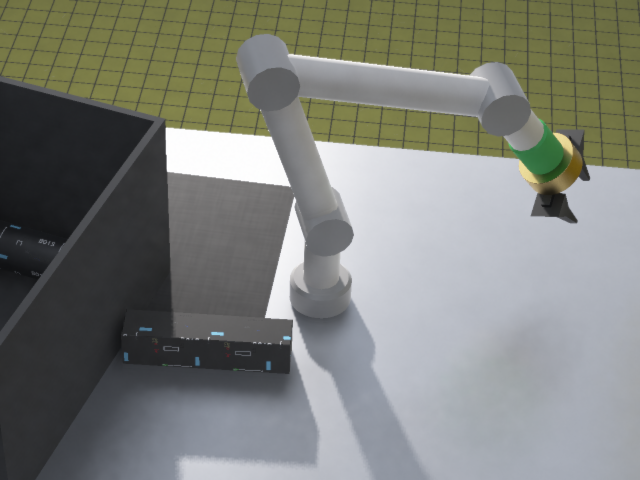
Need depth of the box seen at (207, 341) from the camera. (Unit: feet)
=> 5.7 feet
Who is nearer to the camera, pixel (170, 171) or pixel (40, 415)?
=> pixel (40, 415)
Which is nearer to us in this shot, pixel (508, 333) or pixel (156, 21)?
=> pixel (508, 333)
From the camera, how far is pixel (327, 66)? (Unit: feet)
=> 5.3 feet
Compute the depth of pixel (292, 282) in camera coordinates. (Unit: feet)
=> 6.0 feet
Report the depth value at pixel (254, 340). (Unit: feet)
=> 5.7 feet
